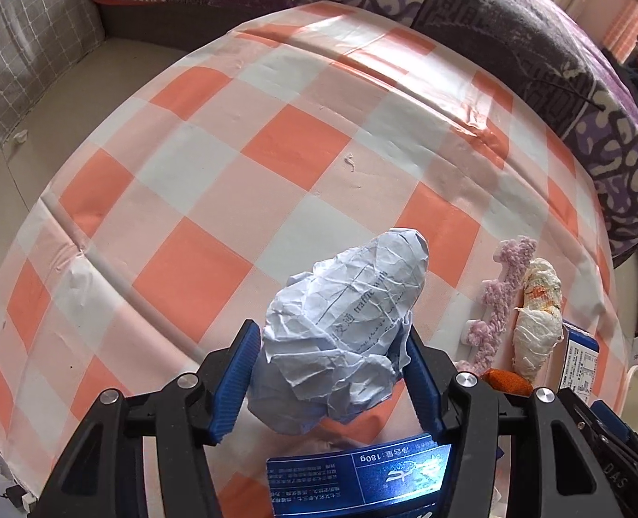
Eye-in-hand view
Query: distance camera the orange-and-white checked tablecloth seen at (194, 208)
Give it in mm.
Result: 166mm
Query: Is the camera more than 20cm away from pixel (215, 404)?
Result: no
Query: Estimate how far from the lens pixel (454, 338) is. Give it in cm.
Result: 16.0cm
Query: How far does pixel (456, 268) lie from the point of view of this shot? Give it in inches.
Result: 6.8in
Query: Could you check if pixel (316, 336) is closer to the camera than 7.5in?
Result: yes
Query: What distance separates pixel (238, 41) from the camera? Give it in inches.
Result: 8.4in
